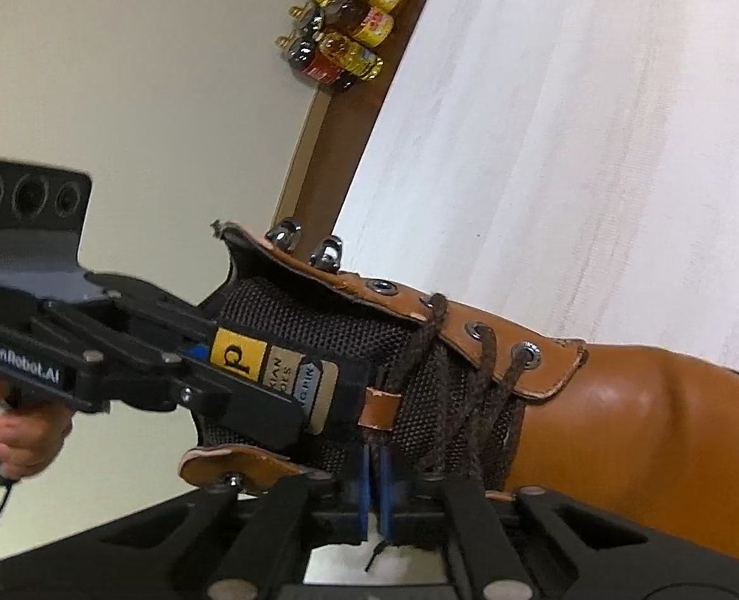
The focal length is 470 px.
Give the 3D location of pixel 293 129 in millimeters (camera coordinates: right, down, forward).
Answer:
(-308, -703, 1821)

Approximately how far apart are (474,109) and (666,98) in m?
0.164

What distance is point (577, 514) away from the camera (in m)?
0.069

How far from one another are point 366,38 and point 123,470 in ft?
6.322

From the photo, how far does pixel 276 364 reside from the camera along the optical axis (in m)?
0.157

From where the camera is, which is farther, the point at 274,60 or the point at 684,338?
the point at 274,60

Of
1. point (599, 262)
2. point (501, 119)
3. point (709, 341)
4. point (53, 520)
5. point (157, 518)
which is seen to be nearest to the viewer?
point (157, 518)

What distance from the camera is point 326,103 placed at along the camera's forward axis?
187.7 cm

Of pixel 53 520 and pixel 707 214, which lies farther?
pixel 53 520

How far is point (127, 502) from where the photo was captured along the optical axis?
5.336 ft

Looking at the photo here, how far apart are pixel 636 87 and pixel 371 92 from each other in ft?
5.159

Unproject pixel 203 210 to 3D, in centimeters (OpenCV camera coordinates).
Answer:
(-61.3, -34.3, 166.5)

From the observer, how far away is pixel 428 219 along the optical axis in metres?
0.370

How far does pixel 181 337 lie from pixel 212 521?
0.114 meters

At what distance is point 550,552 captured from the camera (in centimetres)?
6.0

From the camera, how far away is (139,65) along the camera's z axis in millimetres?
1386

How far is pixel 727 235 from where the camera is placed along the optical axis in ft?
0.607

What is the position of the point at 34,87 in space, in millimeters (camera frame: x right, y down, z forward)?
(-1108, -756, 1169)

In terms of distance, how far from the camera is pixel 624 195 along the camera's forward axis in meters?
0.236

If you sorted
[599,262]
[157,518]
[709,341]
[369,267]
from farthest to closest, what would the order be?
[369,267] → [599,262] → [709,341] → [157,518]

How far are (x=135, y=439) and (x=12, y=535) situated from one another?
2.323ft

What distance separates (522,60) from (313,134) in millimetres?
1651

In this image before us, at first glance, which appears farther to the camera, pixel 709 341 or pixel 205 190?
pixel 205 190
